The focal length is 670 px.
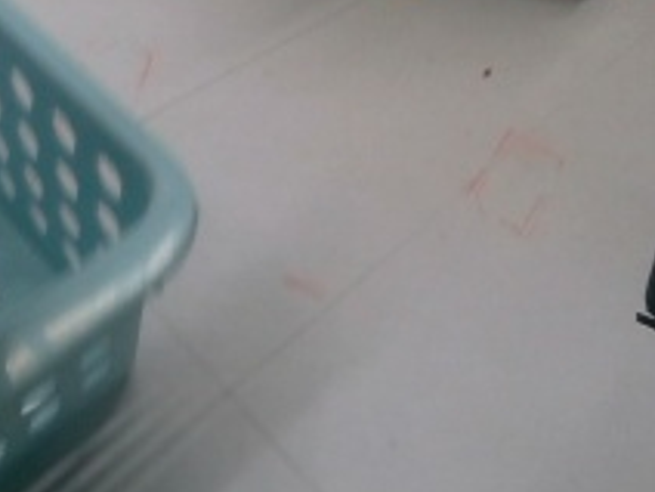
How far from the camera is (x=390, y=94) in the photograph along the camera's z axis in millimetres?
263

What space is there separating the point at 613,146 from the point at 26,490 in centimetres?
24.1

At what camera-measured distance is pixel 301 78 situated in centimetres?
25.7

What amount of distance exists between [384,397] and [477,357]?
34mm

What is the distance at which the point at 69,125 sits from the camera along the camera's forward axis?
0.430 feet

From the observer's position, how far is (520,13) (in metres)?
0.304

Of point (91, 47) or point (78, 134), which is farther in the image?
point (91, 47)

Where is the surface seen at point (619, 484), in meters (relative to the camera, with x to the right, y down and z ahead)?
(0.083, 0.068, 0.200)

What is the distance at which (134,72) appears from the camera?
0.789 feet

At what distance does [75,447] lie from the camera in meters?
0.169

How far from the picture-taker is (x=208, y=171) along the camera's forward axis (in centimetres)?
22.4

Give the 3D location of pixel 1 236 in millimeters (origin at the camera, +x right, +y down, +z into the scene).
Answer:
(-96, -3, 190)

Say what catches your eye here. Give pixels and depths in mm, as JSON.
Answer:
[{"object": "basket", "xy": [84, 221], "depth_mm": 151}]

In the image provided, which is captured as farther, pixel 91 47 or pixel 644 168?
pixel 644 168

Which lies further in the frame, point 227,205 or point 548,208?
point 548,208

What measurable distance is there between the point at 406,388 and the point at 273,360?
0.040 m

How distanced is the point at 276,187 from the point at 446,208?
60 mm

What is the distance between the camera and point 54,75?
4.96 inches
